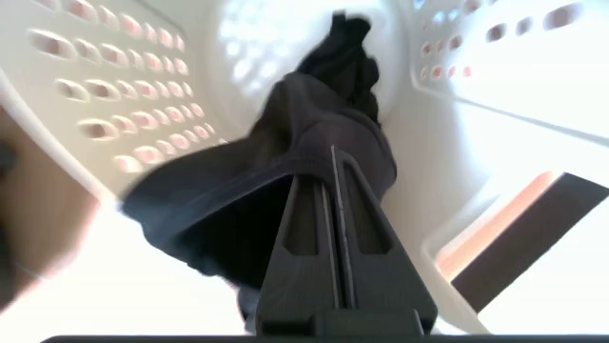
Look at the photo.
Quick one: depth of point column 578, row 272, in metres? 0.434
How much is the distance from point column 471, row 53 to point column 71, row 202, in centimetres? 64.6
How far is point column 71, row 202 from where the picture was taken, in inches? 21.1
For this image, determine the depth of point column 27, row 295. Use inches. 22.6
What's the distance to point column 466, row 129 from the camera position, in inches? 12.5
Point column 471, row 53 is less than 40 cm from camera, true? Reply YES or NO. YES
